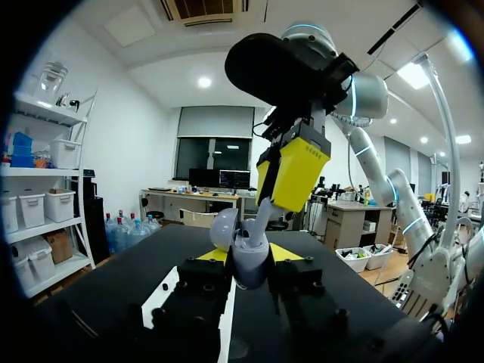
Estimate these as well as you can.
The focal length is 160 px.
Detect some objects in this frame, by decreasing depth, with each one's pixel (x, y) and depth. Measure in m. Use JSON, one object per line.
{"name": "computer monitor", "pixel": [232, 179], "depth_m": 2.773}
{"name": "computer monitor", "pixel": [197, 177], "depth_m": 2.752}
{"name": "clear plastic bottle", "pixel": [153, 226], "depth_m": 1.579}
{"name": "clear plastic bottle", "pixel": [138, 232], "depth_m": 1.339}
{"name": "clear plastic bottle", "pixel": [120, 231], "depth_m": 1.261}
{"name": "white storage bin", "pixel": [358, 265], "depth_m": 1.176}

